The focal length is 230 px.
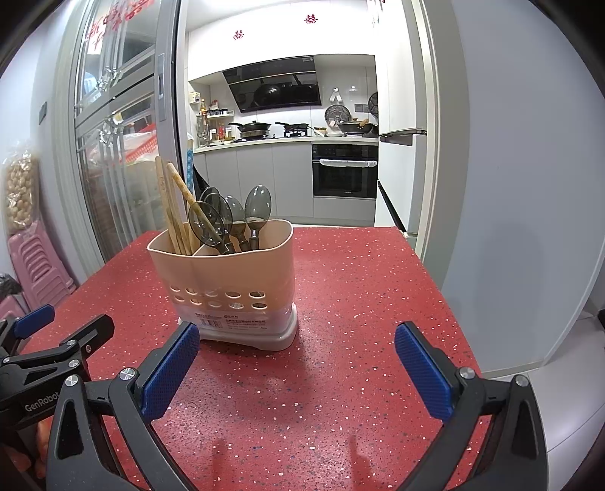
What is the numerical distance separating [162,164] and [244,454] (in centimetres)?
34.0

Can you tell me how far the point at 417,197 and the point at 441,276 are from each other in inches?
8.19

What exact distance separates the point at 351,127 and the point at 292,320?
190.1 cm

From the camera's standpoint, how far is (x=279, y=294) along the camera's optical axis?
8.75 inches

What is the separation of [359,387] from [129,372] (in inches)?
8.19

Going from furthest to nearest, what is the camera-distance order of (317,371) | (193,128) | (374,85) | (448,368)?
(193,128)
(374,85)
(317,371)
(448,368)

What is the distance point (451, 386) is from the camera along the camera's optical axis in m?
0.058

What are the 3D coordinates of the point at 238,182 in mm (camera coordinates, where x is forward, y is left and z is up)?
(2036, 541, 706)

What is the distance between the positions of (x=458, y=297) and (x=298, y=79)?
2261mm

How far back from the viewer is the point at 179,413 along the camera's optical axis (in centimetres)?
17.5

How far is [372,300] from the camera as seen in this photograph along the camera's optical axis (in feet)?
1.059

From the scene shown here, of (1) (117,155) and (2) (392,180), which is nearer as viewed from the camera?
(1) (117,155)

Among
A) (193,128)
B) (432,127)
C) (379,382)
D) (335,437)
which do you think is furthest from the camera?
(193,128)

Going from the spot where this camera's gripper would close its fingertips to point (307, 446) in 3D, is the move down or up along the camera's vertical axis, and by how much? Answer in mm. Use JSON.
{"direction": "down", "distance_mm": 125}

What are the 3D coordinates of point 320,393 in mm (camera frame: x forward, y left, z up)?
(202, -23, -134)

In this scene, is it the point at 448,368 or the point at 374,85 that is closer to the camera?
the point at 448,368

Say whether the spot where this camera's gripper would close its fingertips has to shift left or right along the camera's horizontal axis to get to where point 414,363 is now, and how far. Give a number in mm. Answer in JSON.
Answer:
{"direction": "right", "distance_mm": 51}

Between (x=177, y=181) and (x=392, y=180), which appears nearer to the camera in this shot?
(x=177, y=181)

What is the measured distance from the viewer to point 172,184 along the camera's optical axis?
10.24 inches

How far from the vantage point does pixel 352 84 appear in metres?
1.762

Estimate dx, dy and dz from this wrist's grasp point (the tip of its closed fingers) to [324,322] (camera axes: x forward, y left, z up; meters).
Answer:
(0.161, -0.035, -0.046)

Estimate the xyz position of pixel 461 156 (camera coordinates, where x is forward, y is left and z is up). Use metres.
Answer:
(0.325, -0.310, 0.190)

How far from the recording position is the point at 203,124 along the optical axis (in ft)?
6.684

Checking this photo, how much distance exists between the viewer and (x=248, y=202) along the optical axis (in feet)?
0.839

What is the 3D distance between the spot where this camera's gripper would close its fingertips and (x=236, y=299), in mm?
110

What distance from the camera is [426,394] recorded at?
0.070m

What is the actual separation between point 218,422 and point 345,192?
1882mm
